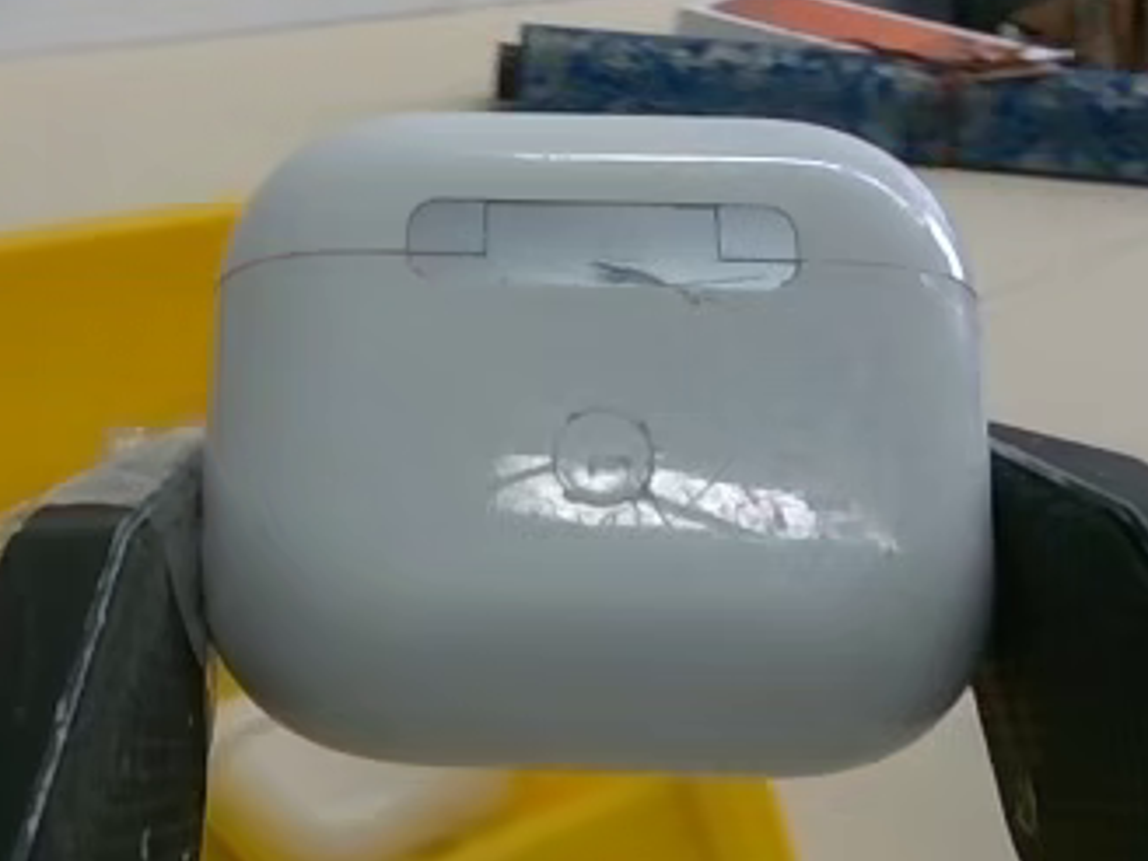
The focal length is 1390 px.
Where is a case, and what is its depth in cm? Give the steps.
Location: (593, 407)
Edge pixels: (208, 432), (988, 455)
Size in the image = √((988 − 208)² + (455 − 432)²) = 780 px
True size ≈ 5.2 cm
Distance = focal length × true size ÷ size in the image = 1390 × 5.2 ÷ 780 = 9.3 cm
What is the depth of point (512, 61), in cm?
72.6
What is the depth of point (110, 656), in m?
0.074
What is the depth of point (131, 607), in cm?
8.0
